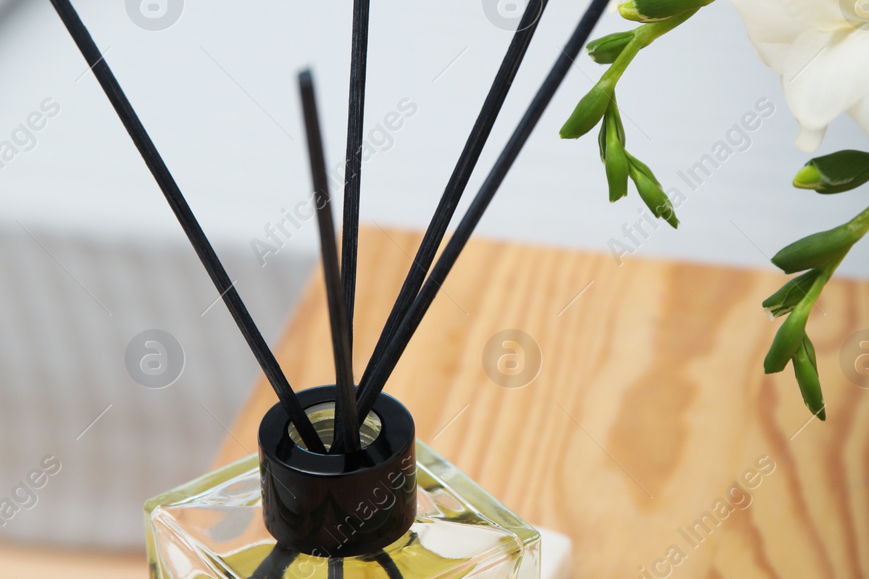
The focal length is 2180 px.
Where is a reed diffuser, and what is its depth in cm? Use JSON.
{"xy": [351, 507], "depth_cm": 42.7}
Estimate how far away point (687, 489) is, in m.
0.596
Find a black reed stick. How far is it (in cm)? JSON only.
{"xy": [150, 152], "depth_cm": 40.9}
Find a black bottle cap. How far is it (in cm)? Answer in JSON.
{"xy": [338, 479], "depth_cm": 42.3}
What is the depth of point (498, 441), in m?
0.619
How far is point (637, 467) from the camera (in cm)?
60.7
